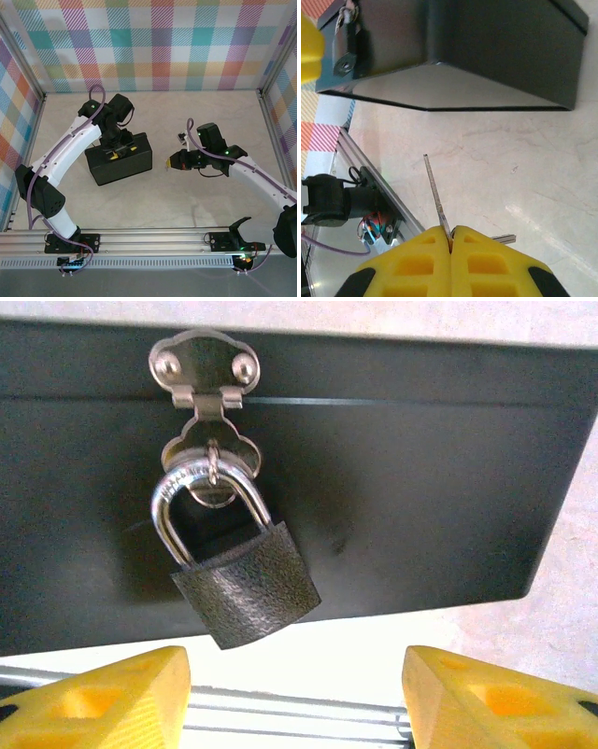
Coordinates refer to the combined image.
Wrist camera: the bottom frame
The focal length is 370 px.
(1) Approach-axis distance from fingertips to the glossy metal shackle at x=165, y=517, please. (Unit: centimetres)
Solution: 1.1cm
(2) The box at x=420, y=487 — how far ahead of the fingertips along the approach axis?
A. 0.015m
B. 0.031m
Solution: B
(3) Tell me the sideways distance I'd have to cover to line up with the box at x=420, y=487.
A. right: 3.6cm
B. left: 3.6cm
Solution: A
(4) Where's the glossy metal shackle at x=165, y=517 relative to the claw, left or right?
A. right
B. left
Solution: B
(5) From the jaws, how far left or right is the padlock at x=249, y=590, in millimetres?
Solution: left: 12mm
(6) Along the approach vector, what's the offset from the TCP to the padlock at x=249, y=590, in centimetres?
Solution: 0.9cm
